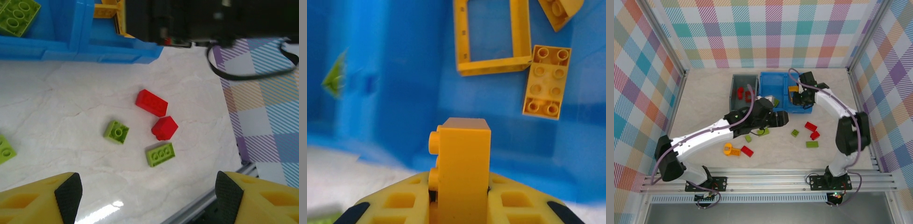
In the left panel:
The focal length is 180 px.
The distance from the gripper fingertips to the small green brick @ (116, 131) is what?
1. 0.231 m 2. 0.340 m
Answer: 1.
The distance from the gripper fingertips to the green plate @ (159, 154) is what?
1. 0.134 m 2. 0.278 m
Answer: 2.
